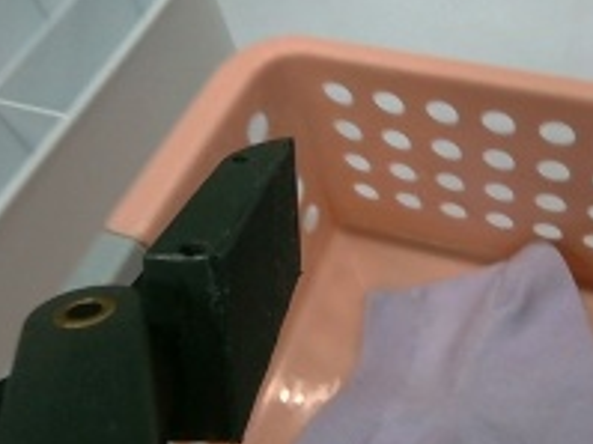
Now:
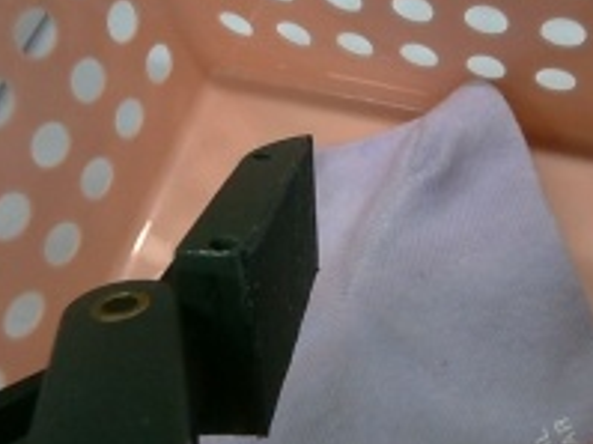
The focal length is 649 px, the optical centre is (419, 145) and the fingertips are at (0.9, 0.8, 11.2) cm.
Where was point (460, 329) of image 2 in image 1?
[533, 422]
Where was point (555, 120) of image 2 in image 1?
out of view
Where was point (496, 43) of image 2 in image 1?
[555, 217]
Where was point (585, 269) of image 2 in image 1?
out of view
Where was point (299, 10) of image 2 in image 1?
[416, 187]
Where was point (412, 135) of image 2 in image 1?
[496, 279]
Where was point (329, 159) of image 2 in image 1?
[430, 291]
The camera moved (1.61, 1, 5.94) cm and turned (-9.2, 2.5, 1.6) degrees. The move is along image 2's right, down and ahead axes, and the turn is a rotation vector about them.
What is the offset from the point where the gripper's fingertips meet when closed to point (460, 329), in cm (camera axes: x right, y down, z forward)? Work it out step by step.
Match in image 1: (533, 422)
Lens distortion: small
With the camera's turn undone = (533, 422) rotated by (9.2, -2.5, -1.6) degrees = (505, 302)
Parallax in x = 505 − 460 = 45 px
Pixels from centre = 505 − 419 = 86 px
Depth = (focal length × move right − pixels from centre × move ahead) / parallax = (649 × 1.61 − 86 × 5.94) / 45 = (1044.89 − 510.84) / 45 = 534.05 / 45 = 11.9 cm
Right of the camera = (x − centre x) × depth / focal length = (460 − 419) × 11.9 / 649 = 0.8 cm
Down from the camera = (y − centre y) × depth / focal length = (329 − 145) × 11.9 / 649 = 3.4 cm
From the fingertips = (right, down, depth) − fingertips = (0.8, 3.4, 11.9) − (0.9, 0.8, 11.2) = (-0.1, 2.6, 0.7) cm
Would closing now pinch that exact spot? no
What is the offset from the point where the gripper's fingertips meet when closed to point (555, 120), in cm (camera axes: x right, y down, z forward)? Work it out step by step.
Match in image 1: out of view, so can't triangulate
Depth ≈ 14.7 cm
Right of the camera = (x − centre x) × depth / focal length = (555 − 419) × 14.7 / 649 = 3.1 cm
Down from the camera = (y − centre y) × depth / focal length = (120 − 145) × 14.7 / 649 = -0.6 cm
From the fingertips = (right, down, depth) − fingertips = (3.1, -0.6, 14.7) − (0.9, 0.8, 11.2) = (2.2, -1.4, 3.5) cm
Would closing now pinch that exact spot? no
